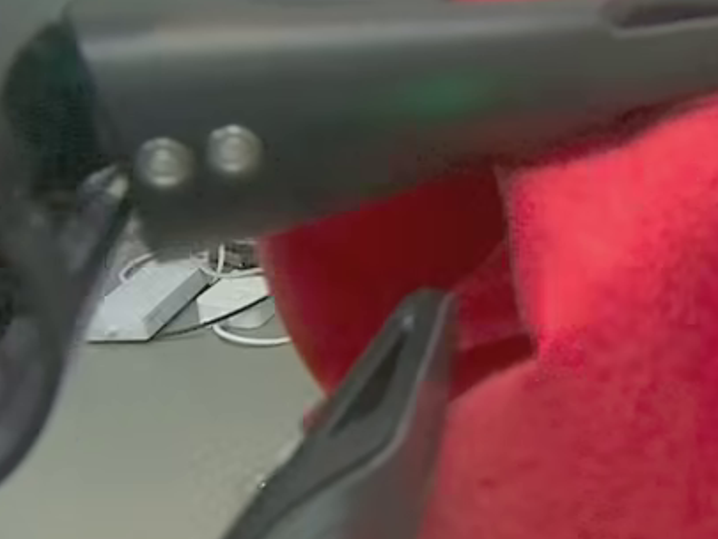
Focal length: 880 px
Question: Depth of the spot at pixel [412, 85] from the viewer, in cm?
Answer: Around 7.9cm.

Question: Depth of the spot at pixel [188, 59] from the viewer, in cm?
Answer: Around 7.7cm.

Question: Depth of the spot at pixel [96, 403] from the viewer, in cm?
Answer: Around 113.5cm.

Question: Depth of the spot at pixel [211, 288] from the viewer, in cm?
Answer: Around 136.6cm.

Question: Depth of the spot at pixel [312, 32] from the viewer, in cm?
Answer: Around 7.8cm.

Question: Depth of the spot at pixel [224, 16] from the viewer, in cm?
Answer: Around 7.9cm.

